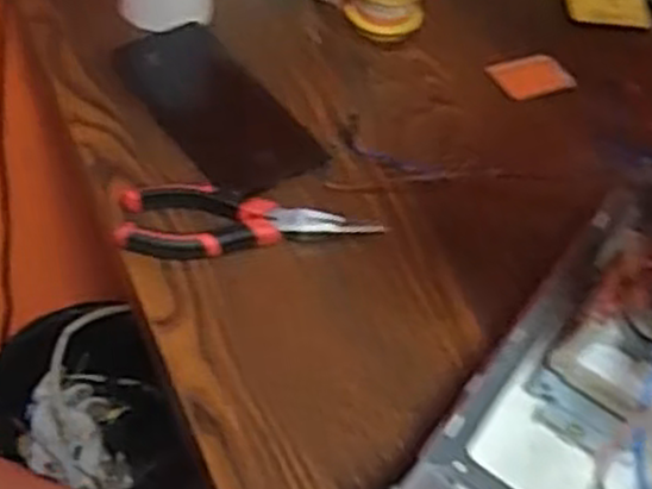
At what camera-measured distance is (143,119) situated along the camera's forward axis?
63.1cm

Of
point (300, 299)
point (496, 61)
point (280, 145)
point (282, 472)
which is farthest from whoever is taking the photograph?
point (496, 61)

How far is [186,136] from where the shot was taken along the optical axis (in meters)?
0.62

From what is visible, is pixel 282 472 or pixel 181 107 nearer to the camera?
pixel 282 472

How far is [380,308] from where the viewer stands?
1.795ft

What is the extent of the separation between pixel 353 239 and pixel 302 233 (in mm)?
31

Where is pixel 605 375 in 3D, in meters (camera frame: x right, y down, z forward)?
(0.133, 0.063, 0.469)

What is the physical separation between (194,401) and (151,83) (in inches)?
9.88

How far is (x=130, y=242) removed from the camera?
0.55 meters

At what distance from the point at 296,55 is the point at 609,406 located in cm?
35.7

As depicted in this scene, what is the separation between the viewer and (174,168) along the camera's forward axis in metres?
0.61

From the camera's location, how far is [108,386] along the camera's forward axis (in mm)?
1179

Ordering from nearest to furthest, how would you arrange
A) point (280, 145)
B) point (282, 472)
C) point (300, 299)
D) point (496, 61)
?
point (282, 472) < point (300, 299) < point (280, 145) < point (496, 61)

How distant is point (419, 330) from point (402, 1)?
0.27 metres

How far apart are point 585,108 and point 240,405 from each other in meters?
0.34

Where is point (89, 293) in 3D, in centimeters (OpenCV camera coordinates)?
(-28.3, 5.9, 110.0)

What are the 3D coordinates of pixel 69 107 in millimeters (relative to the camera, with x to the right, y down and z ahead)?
(-177, -94, 631)

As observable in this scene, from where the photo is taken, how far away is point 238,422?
0.50 metres

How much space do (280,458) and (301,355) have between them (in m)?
0.06

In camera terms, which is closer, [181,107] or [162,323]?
[162,323]

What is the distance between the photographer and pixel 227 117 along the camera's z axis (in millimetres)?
624

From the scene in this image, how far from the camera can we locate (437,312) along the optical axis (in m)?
0.56
